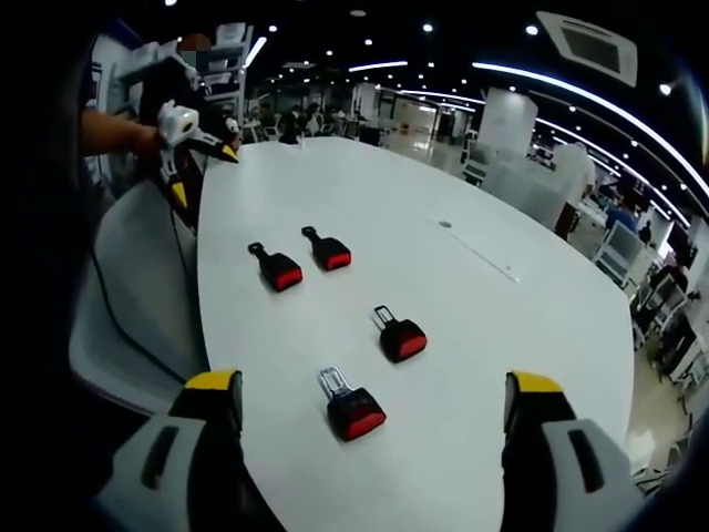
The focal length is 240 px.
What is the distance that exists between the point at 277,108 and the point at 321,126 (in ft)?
5.159

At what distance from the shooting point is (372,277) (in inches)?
15.89

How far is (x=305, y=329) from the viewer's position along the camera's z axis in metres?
0.304

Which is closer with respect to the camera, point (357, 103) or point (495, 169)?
point (495, 169)

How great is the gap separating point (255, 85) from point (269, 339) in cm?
647.9

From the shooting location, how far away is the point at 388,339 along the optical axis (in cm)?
28.5

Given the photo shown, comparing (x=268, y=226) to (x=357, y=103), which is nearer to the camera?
(x=268, y=226)

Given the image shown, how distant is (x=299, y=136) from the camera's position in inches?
61.90

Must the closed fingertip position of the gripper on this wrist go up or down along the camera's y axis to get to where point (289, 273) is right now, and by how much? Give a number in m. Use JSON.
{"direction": "up", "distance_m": 0.058}

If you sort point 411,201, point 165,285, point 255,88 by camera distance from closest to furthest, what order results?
point 165,285 → point 411,201 → point 255,88

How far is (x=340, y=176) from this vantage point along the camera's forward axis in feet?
2.730

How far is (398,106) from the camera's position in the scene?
5054 mm

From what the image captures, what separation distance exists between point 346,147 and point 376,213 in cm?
100.5

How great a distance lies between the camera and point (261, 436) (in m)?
0.184

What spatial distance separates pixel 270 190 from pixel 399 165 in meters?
0.707

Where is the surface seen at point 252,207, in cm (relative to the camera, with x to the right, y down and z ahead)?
(-30.0, -17.0, 56.7)

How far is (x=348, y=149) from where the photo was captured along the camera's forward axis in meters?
1.332

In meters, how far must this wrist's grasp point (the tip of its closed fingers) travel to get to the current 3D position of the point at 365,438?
0.138

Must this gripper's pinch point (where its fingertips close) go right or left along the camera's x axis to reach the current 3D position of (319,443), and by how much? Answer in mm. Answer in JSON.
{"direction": "left", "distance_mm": 49}

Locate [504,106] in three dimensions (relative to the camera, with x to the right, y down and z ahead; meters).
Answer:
(3.328, -3.853, 3.744)

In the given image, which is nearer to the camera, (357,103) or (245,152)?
(245,152)

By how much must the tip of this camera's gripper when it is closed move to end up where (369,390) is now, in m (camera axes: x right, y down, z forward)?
(0.003, 0.078, 0.122)

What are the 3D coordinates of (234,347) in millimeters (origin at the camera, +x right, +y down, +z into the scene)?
(-168, 100, 261)

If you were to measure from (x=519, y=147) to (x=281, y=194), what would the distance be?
5.750 metres

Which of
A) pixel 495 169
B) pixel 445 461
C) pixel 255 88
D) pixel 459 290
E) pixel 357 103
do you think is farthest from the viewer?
pixel 357 103

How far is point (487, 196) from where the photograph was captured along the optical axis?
961mm

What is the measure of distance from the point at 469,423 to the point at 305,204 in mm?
604
